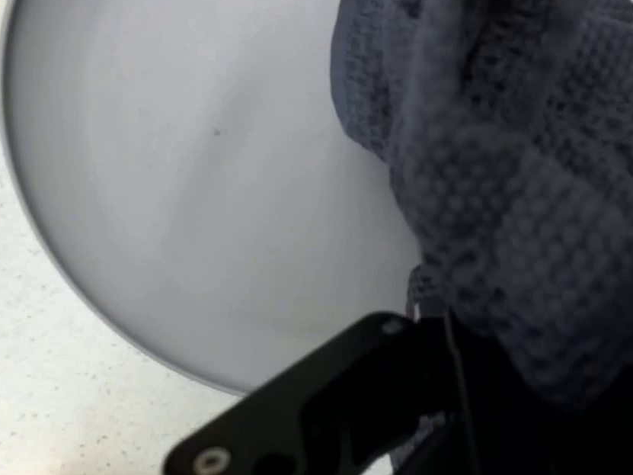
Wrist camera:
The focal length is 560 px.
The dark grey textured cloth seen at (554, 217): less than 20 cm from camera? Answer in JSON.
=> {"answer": true}
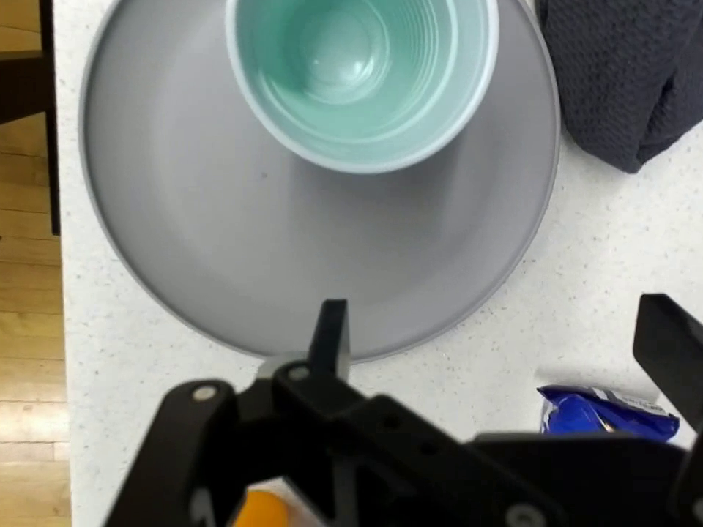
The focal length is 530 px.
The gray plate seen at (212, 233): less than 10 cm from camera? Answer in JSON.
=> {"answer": false}
